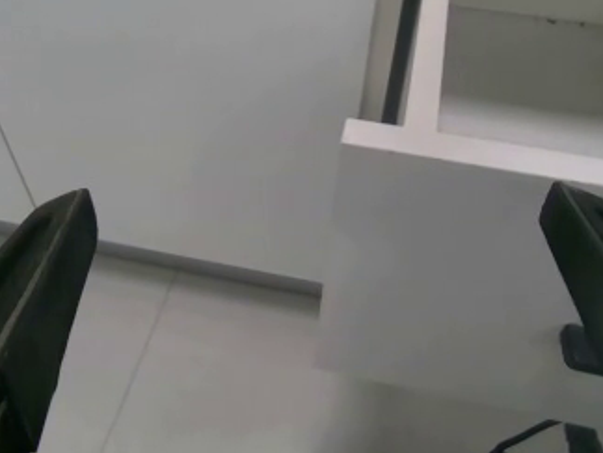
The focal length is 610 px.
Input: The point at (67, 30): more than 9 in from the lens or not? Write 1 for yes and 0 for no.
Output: 1
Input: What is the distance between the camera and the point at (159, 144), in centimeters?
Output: Depth: 61.1 cm.
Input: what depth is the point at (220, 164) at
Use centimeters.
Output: 61.5 cm, roughly.
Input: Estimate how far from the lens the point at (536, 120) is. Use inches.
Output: 22.0 in.
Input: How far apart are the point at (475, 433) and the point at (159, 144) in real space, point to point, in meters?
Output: They're about 0.505 m apart.
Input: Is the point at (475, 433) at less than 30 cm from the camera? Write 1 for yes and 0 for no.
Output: 0
